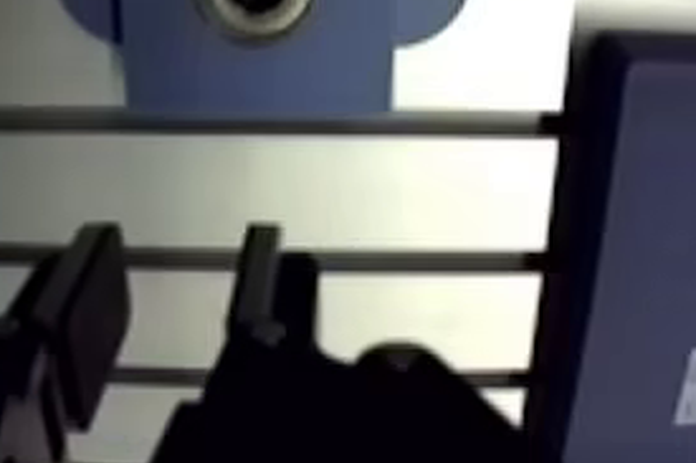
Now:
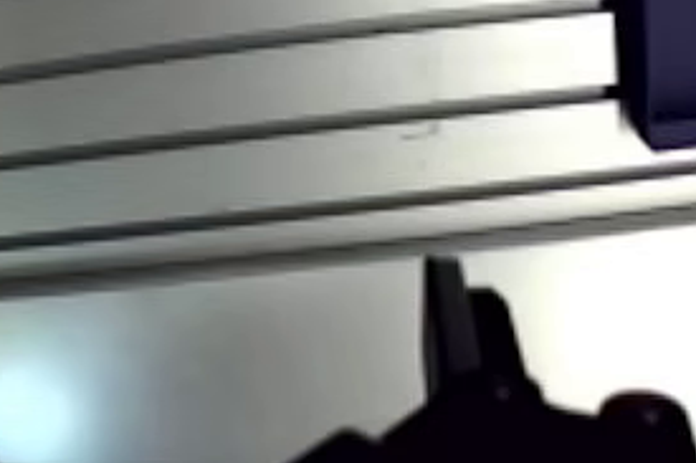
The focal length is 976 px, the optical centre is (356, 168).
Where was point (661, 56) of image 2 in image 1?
[583, 451]
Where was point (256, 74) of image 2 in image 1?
hidden
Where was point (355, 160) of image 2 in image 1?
out of view
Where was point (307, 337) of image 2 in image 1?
out of view
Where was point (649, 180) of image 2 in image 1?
out of view
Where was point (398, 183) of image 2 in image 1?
out of view
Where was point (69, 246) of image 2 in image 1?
out of view
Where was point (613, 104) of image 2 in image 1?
out of view
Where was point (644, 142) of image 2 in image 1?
out of view
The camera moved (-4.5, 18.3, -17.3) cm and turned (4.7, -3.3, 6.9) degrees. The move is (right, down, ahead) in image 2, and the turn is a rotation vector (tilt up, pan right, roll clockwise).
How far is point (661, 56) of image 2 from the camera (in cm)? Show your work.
Same point in image 1: (583, 451)
Lens distortion: too large to triangulate
Depth by eye ≈ 50.8 cm
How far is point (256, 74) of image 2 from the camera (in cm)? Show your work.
Same point in image 1: hidden, so can't triangulate
Depth by eye ≈ 51.6 cm
